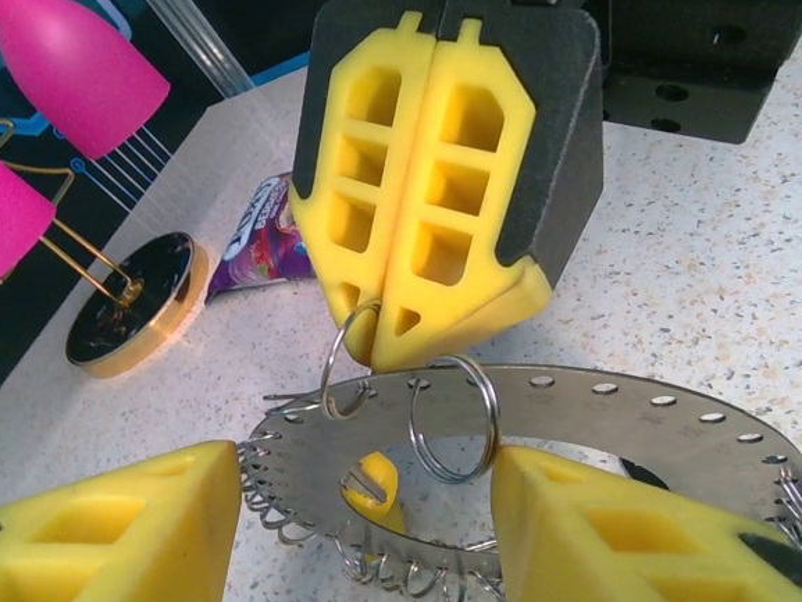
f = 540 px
> Does the right side of the frame lie nearer to the holed metal plate at [720, 456] than the left side does?
yes
> From which side should air be blown at the purple snack packet at [266, 253] to move it toward the photo's middle, left or right?
left
> Was the camera aimed too far left to have the holed metal plate at [720, 456] centred?
yes
